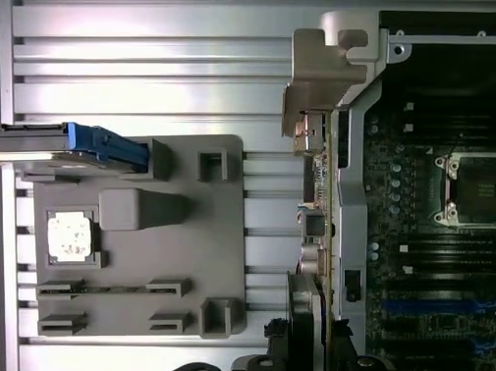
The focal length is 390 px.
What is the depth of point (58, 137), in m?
0.252
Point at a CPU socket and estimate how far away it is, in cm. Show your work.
Position in the image: (485, 186)
Edges: (483, 152), (483, 228)
Size in the image = 228 - 152 = 76 px
True size: about 7.6 cm
Depth = focal length * true size / size in the image = 390 * 7.6 / 76 = 39.0 cm
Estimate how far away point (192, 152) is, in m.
0.403
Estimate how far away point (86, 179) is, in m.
0.402
